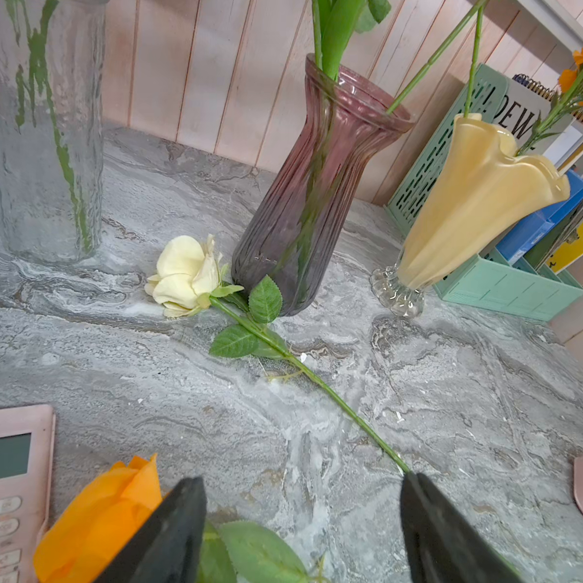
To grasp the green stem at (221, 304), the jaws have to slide left.
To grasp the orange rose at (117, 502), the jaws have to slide left.
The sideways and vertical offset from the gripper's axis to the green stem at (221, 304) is 79 millimeters left and 59 millimeters down.
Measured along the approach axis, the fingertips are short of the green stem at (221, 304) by 220 millimeters.
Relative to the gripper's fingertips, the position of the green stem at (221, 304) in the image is higher.
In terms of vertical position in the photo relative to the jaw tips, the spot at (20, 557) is further down.
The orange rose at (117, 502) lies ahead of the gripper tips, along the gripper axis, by 38 millimeters.
